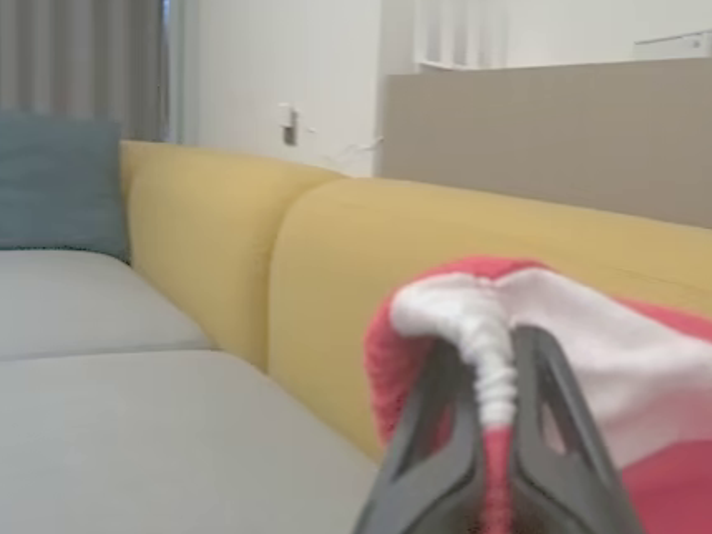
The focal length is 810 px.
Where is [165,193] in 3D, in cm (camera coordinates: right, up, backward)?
(-47.8, 18.9, -218.6)

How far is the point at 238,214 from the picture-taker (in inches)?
65.40

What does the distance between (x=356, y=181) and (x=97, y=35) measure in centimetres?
235.2

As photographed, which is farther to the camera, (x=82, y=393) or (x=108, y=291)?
(x=108, y=291)

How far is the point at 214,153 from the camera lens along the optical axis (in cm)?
219.9

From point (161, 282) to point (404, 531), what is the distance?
2.174 metres

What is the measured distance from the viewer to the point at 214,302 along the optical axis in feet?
5.819

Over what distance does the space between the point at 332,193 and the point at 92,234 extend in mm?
1312

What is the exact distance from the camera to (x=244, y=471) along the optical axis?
3.085ft

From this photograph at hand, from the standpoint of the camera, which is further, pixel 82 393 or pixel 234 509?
pixel 82 393

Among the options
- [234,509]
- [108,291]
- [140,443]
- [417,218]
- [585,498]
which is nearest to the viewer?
[585,498]

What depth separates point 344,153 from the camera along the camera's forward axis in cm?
197.2

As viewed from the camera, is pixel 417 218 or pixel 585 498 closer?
pixel 585 498

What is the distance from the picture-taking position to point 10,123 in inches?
98.65

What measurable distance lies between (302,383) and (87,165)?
1473 millimetres

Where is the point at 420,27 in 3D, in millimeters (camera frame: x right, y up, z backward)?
(142, 517, -1757)

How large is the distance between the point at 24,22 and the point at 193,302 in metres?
1.951

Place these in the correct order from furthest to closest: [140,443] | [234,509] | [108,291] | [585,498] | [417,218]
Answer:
[108,291] > [417,218] > [140,443] > [234,509] > [585,498]

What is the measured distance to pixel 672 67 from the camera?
3.432 feet

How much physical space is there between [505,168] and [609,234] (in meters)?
0.584

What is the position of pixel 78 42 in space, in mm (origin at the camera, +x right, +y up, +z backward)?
(-1077, 889, -3421)

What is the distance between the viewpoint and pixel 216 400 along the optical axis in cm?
119.3

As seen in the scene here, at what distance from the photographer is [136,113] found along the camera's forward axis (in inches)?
139.37
